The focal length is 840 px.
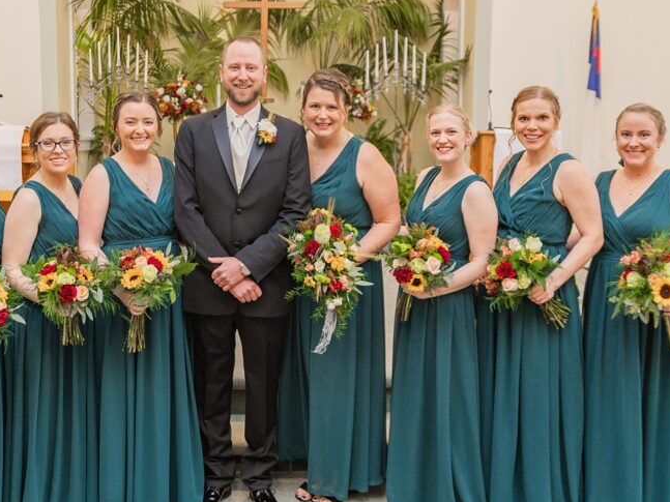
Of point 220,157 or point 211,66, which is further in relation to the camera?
point 211,66

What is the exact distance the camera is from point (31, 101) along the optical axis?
769 centimetres

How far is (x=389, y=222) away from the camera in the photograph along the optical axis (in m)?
3.59

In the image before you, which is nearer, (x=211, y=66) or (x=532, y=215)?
(x=532, y=215)

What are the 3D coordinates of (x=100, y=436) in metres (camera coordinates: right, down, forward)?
(-0.96, 0.76, 3.42)

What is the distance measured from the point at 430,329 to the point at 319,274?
60cm

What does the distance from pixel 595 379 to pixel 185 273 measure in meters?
1.76

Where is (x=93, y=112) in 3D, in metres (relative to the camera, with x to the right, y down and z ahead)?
(-2.52, -1.45, 8.64)

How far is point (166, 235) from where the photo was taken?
3.44m

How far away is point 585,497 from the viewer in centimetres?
366

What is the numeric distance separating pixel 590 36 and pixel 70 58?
4.91m

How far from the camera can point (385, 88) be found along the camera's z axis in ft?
26.5

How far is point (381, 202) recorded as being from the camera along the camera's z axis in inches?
140

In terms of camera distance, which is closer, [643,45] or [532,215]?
[532,215]

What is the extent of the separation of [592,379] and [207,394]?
64.2 inches

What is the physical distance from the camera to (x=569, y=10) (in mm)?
7666

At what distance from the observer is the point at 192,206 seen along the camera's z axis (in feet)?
11.1

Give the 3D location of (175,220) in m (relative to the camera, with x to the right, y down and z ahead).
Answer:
(-0.66, -0.12, 3.43)

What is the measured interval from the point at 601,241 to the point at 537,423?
80cm

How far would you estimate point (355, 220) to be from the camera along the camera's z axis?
357cm

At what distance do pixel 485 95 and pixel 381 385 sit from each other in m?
4.62
